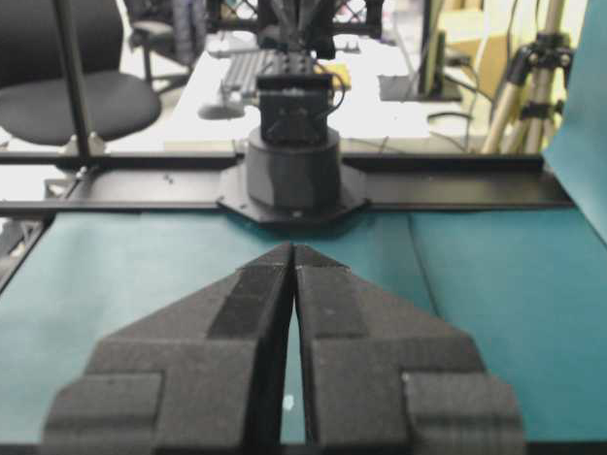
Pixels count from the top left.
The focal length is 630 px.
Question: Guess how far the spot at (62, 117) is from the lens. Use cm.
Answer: 162.9

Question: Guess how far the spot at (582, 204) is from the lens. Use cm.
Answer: 79.2

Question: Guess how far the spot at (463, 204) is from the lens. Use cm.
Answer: 81.5

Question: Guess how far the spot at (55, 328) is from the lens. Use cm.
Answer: 58.0

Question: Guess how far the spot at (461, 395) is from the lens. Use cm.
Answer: 7.8

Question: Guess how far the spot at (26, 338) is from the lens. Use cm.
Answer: 56.6

